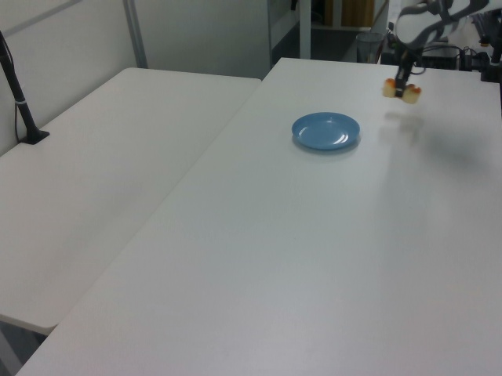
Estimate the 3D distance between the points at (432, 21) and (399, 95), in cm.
36.3
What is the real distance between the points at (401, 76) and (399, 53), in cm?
6.2
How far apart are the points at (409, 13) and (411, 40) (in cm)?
6.1
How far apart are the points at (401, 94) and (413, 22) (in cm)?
33.5
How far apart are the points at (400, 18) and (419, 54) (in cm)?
20.0
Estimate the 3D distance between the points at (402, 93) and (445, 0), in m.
0.41
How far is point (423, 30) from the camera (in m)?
1.11
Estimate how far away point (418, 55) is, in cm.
131.7
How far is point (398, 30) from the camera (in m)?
1.16
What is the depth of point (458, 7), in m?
1.02
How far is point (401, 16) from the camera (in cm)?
114.6
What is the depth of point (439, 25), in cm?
107.6
